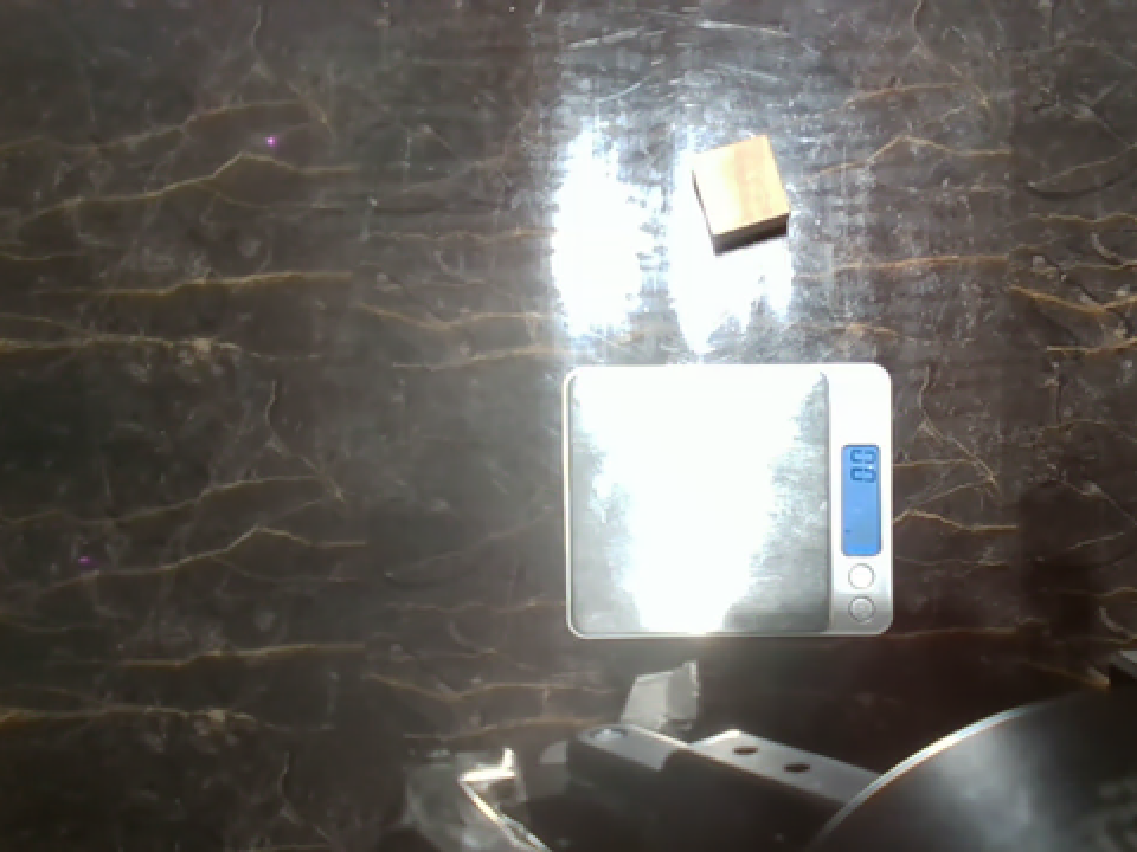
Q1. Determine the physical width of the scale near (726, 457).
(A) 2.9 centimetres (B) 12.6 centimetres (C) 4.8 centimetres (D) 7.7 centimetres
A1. (B)

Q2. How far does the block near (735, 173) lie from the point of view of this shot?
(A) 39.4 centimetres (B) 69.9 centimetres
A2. (A)

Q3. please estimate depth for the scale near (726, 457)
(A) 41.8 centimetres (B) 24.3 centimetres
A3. (A)

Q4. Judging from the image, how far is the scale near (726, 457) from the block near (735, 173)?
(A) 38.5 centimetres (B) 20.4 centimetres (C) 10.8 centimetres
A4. (C)

